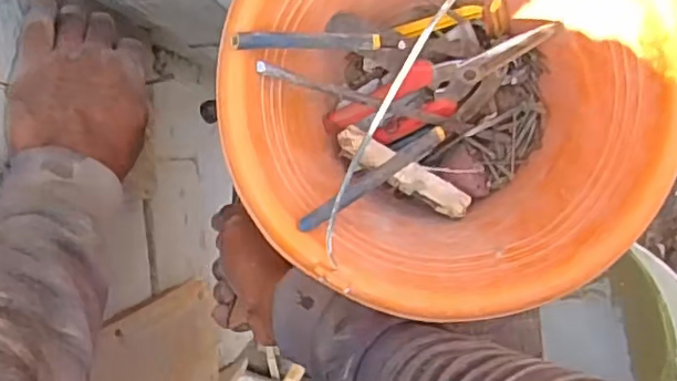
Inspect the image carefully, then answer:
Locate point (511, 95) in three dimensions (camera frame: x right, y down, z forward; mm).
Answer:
(133, -73, 501)

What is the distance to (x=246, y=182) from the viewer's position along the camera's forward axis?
37.2cm

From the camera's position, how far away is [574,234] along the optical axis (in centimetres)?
37.3

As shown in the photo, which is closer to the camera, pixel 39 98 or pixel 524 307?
pixel 524 307

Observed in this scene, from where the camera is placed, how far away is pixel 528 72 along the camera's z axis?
49.2cm

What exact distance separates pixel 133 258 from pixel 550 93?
450 mm

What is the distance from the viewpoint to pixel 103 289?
1.234 feet

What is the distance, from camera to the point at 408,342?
1.325ft

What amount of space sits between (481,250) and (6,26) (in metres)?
0.354

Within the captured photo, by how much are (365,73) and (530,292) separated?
0.236 metres

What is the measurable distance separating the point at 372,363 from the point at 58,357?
183 mm

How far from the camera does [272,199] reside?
0.376 m

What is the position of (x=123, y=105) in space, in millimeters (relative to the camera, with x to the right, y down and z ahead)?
(-152, -60, 454)

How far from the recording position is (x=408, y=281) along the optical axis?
15.09 inches

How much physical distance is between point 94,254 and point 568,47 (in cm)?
33.5

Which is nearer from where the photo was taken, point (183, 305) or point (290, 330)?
point (290, 330)

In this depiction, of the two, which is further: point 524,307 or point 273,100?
point 273,100

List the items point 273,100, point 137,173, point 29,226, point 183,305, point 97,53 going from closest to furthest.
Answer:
point 29,226 → point 273,100 → point 97,53 → point 137,173 → point 183,305

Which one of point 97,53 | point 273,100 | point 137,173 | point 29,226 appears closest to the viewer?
point 29,226

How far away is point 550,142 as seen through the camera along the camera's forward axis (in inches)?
18.90

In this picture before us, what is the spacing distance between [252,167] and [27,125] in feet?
0.551

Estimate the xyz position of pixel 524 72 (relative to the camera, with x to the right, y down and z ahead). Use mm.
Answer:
(140, -89, 492)

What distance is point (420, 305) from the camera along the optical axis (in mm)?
367
